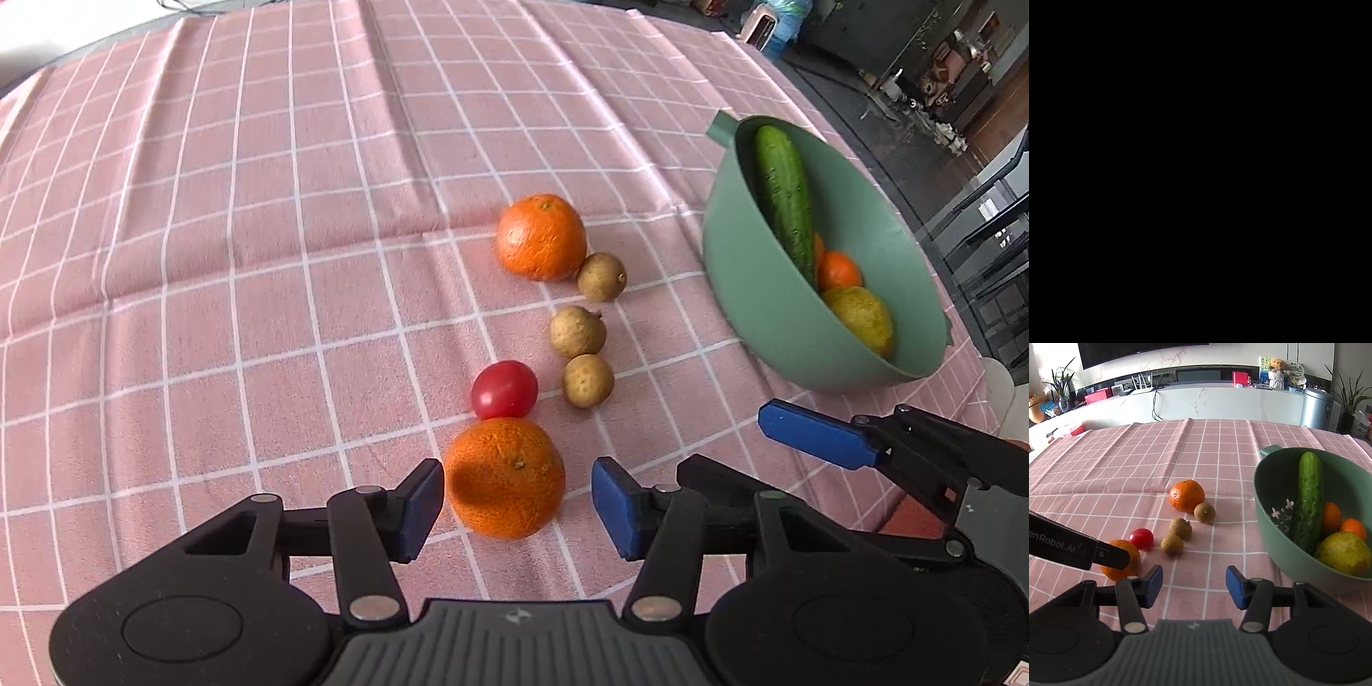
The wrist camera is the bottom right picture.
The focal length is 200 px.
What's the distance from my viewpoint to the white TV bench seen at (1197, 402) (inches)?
About 59 in
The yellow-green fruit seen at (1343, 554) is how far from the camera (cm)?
About 15 cm
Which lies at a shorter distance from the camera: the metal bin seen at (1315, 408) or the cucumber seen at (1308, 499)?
The cucumber
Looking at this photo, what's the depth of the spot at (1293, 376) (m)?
About 1.33 m
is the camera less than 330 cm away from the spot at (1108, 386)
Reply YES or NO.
YES
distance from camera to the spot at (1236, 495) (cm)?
About 29 cm
